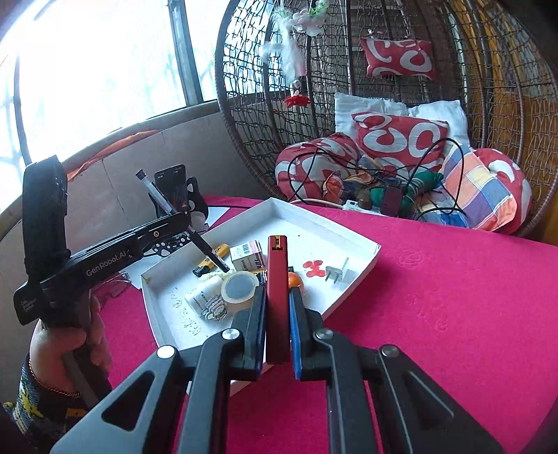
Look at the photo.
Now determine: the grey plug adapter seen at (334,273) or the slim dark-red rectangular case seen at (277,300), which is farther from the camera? It would be the grey plug adapter.
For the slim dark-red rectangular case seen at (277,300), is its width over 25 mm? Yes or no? no
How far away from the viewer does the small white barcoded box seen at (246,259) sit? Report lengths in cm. It's about 32.1 cm away.
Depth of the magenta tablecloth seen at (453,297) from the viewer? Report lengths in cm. 21.3 cm from the camera.
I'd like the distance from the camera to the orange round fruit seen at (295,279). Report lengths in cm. 26.9 cm from the camera.
